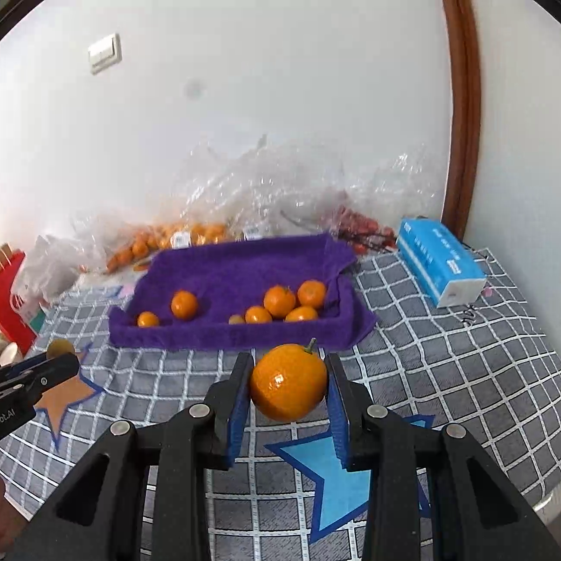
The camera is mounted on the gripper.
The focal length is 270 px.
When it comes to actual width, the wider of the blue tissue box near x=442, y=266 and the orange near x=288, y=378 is the blue tissue box.
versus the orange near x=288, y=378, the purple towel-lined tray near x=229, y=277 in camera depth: farther
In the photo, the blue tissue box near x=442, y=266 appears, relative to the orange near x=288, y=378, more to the right.
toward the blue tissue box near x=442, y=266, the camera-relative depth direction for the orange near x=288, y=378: farther
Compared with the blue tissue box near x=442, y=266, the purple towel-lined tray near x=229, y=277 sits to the left in the photo.
